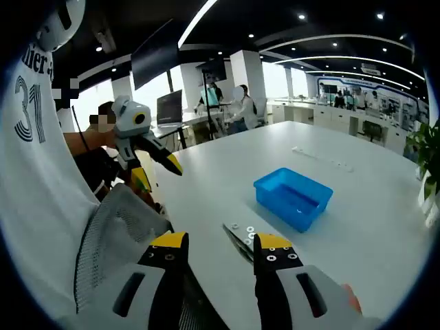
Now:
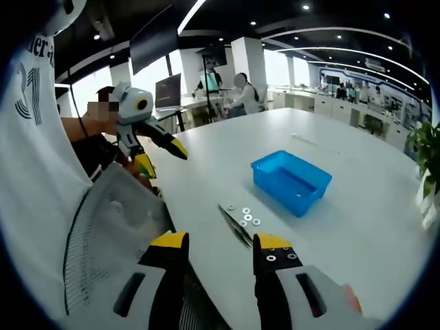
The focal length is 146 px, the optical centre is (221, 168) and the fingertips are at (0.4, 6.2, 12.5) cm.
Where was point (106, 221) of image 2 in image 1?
[114, 242]
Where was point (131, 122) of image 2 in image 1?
[129, 136]
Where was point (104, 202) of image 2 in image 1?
[110, 224]
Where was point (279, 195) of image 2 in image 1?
[282, 212]
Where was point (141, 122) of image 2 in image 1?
[139, 136]
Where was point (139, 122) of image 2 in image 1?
[137, 136]
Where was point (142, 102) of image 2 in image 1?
[140, 116]
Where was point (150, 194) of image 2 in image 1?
[153, 211]
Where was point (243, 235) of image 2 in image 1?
[248, 253]
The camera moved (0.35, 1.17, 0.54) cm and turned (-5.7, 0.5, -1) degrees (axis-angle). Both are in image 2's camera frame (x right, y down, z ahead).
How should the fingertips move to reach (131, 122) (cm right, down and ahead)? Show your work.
Match in image 1: (129, 136)
Lens distortion: too large to triangulate
Depth by eye ≈ 23.8 cm
Right of the camera ≈ -17.7 cm
Down from the camera ≈ -9.0 cm
From the fingertips = (right, down, depth) - fingertips = (-17.7, -9.0, 23.8) - (0.4, 6.2, 12.5) = (-18.1, -15.2, 11.3) cm
Between the fingers? no
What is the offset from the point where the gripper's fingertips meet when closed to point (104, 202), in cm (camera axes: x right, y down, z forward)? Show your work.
Match in image 1: (110, 224)
Lens distortion: too large to triangulate
Depth by eye ≈ 19.1 cm
Right of the camera ≈ -20.8 cm
Down from the camera ≈ 6.1 cm
From the fingertips = (right, down, depth) - fingertips = (-20.8, 6.1, 19.1) - (0.4, 6.2, 12.5) = (-21.2, -0.1, 6.6) cm
Between the fingers? no
